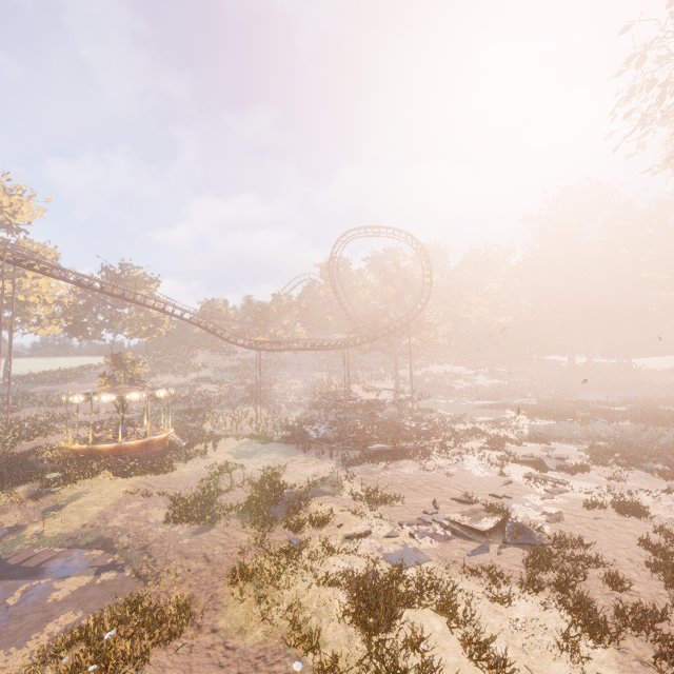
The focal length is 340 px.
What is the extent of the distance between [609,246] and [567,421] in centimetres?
5591

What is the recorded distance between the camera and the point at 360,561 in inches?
468

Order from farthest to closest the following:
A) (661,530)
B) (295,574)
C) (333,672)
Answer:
(661,530) → (295,574) → (333,672)

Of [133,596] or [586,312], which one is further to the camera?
[586,312]

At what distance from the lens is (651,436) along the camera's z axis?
27.7m

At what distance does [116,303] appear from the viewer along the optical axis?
170 ft

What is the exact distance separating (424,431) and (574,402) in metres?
25.1

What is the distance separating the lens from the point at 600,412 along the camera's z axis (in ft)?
116

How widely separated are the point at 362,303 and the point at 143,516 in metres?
42.7

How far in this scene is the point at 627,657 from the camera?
801 centimetres

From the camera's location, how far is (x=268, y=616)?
8820mm

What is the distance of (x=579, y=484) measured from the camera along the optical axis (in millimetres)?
18781

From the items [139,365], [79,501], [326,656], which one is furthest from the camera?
[139,365]

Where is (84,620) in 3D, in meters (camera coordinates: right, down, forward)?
(-7.49, 8.43, 10.01)

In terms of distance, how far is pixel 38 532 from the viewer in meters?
14.8

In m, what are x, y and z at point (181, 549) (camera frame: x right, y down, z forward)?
(-5.96, 8.14, 12.92)

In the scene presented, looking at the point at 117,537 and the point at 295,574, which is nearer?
the point at 295,574

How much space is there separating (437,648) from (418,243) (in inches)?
1499

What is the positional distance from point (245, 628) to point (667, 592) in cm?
1240

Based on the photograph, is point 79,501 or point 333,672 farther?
point 79,501

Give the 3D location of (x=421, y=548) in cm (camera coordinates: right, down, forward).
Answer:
(324, 807, 1288)

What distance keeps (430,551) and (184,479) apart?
50.7 feet

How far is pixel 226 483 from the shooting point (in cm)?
1838
